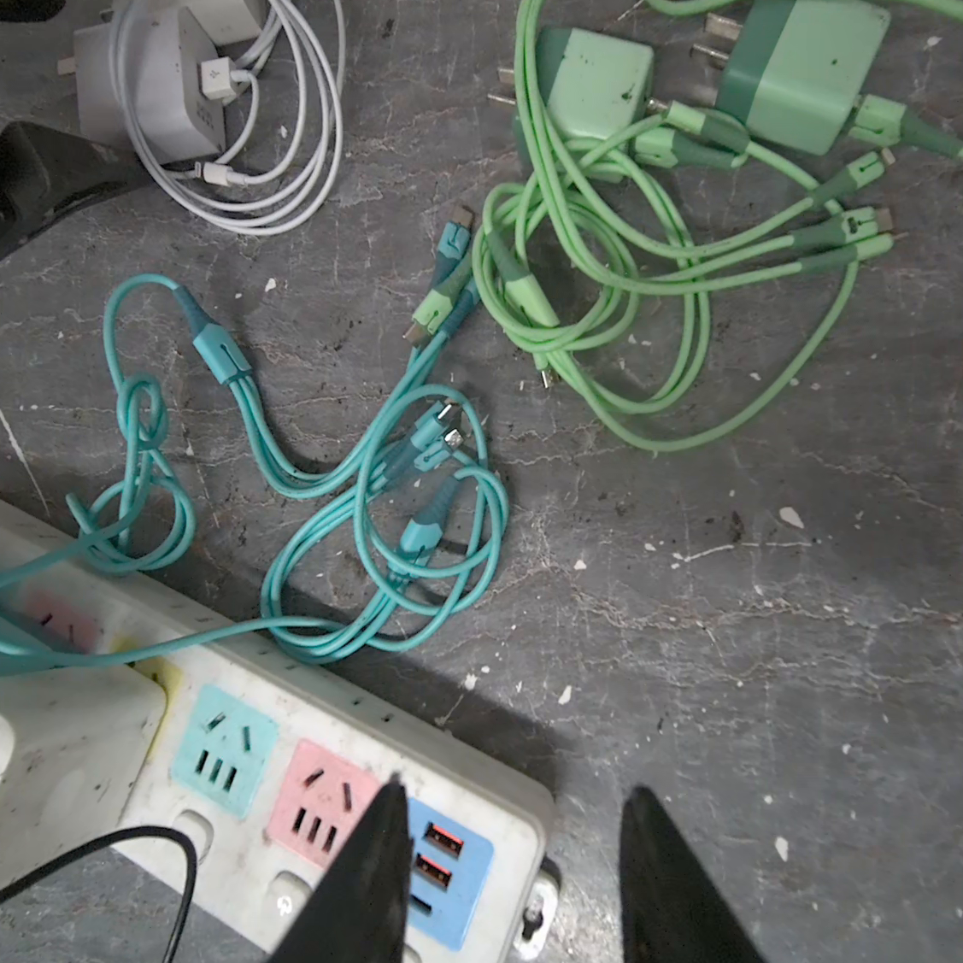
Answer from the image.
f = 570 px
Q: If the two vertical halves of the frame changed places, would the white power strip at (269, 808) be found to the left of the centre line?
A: No
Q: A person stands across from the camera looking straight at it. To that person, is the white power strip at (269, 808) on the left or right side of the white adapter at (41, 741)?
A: Left
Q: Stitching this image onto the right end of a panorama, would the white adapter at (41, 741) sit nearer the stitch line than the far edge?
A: Yes
